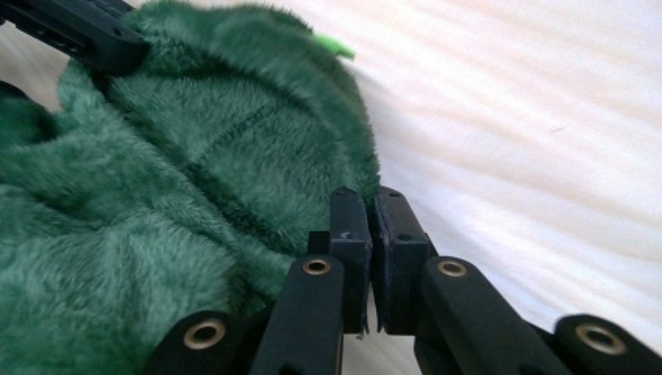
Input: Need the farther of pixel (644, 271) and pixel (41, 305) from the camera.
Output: pixel (644, 271)
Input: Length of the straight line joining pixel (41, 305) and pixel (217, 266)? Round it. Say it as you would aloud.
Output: five centimetres
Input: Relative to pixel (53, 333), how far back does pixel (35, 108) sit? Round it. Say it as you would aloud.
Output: seven centimetres
